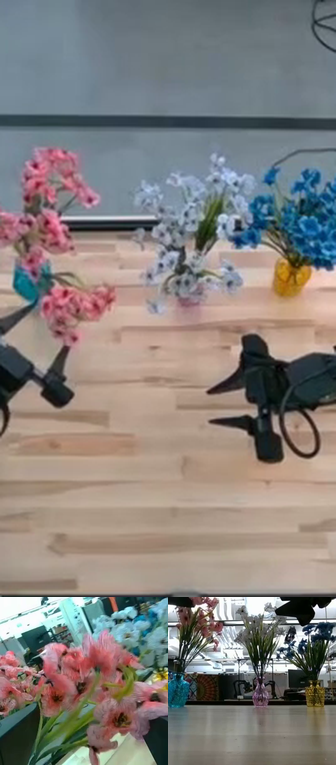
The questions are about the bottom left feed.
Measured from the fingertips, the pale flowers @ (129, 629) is 17.3 cm away.
